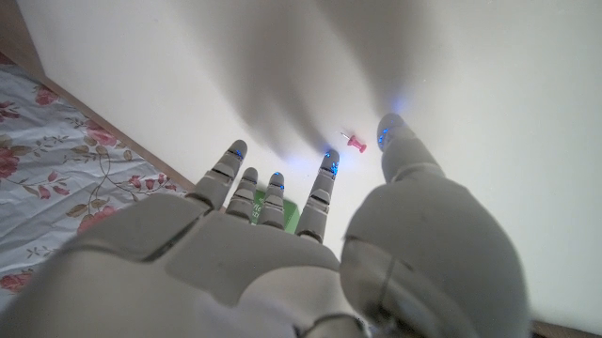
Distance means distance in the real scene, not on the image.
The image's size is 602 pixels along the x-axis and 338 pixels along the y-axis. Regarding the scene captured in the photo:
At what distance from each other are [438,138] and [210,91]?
0.656 feet

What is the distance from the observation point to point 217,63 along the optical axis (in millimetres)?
175

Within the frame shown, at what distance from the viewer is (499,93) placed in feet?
0.371

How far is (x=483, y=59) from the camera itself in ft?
0.348

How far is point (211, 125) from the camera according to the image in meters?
0.246

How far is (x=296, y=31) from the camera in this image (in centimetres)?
13.1

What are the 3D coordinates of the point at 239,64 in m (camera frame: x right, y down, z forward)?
(-0.052, -0.082, 0.167)

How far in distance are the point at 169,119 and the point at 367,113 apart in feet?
0.835

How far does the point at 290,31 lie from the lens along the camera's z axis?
133 millimetres

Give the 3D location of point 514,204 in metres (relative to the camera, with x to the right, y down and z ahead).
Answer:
(0.156, 0.019, 0.156)

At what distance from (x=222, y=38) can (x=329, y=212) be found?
209mm

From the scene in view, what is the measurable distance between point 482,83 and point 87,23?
1.076ft

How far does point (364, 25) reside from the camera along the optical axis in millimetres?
116

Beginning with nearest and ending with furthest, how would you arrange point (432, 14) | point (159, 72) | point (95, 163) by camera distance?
1. point (432, 14)
2. point (159, 72)
3. point (95, 163)

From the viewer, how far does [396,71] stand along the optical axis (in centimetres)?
12.6

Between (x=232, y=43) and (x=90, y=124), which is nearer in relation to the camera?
(x=232, y=43)

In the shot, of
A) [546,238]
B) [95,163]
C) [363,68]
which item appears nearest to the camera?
[363,68]

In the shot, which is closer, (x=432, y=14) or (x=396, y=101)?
(x=432, y=14)

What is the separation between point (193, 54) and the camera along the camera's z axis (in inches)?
7.04

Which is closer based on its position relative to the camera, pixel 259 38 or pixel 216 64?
pixel 259 38

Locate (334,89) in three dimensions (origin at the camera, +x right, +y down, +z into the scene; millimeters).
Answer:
(21, -57, 150)

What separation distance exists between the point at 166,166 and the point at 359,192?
44.1cm

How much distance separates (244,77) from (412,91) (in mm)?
128
